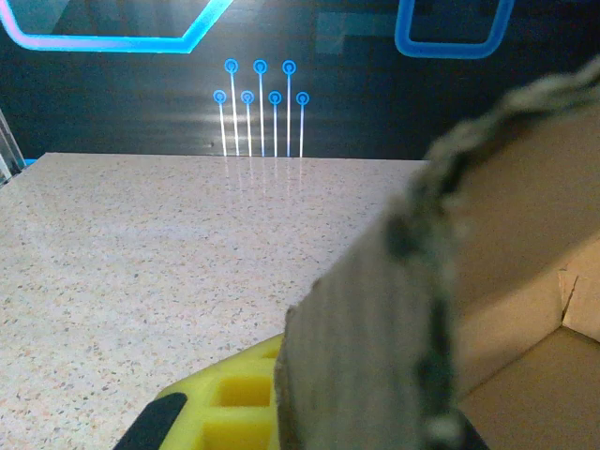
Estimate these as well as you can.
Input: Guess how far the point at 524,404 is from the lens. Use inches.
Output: 9.3in
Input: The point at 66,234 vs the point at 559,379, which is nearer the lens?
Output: the point at 559,379
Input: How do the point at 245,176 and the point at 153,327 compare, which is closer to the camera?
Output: the point at 153,327
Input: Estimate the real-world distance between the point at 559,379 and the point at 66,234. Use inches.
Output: 18.0in
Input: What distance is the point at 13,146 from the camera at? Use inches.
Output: 20.3in
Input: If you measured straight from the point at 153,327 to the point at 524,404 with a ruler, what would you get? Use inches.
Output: 10.7in
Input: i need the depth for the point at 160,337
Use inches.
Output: 11.2in
